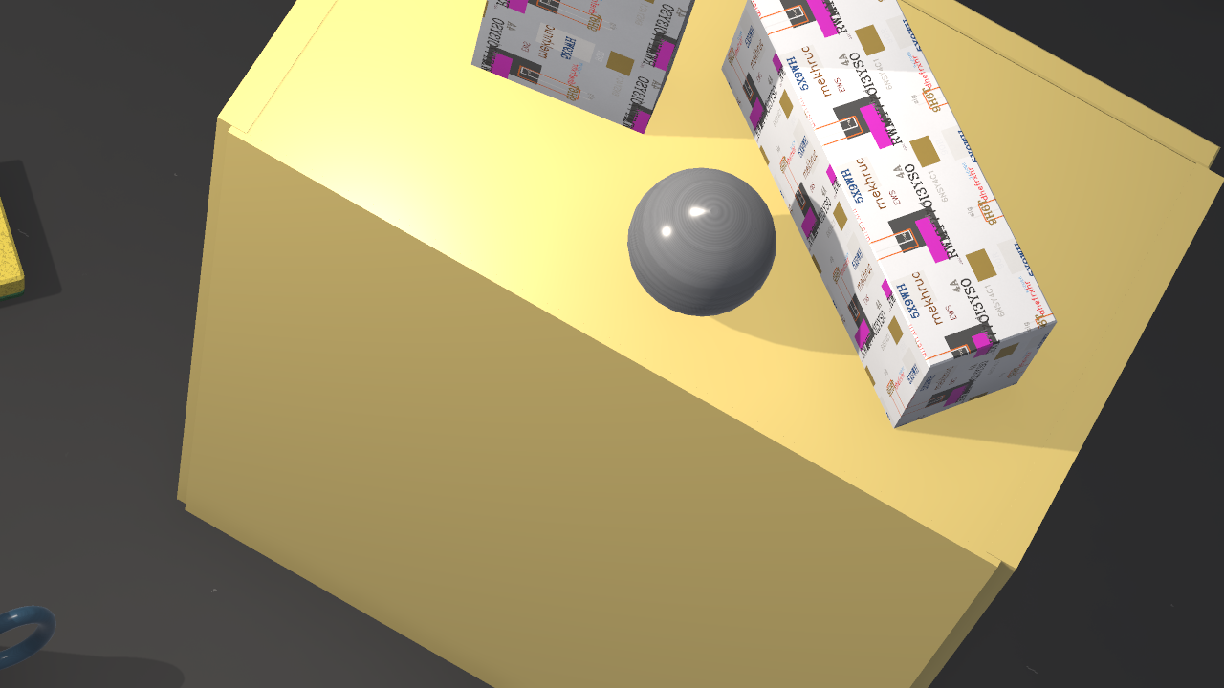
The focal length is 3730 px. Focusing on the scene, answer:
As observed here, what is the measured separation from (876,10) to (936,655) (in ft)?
1.058

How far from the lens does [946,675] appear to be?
218.8cm

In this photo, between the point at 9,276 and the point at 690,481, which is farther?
the point at 9,276

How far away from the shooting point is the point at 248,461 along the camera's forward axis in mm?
2039

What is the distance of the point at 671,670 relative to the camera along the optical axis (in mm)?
1979

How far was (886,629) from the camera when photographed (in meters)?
1.789

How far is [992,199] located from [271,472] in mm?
538

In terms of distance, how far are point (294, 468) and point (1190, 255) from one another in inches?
24.55

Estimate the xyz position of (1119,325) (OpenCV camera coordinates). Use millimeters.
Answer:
(234, -9, 1722)

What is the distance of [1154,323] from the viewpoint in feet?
7.531

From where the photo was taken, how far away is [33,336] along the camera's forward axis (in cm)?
218.7

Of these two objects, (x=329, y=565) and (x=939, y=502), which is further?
(x=329, y=565)

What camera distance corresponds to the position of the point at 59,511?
2148mm

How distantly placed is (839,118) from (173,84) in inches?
27.89

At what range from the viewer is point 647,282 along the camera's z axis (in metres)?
1.658

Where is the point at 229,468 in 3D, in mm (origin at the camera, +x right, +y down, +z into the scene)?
(-211, 69, 2064)

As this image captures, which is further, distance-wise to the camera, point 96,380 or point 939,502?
point 96,380

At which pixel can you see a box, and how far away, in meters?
(887, 201), 1.646 meters
